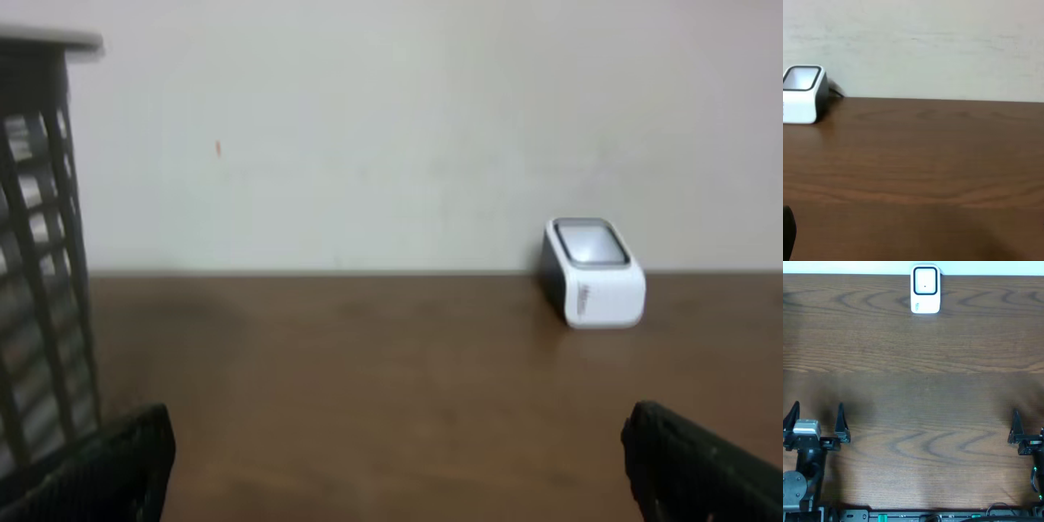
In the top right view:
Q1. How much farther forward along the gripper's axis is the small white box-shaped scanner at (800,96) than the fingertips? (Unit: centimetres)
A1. Approx. 38.1 centimetres

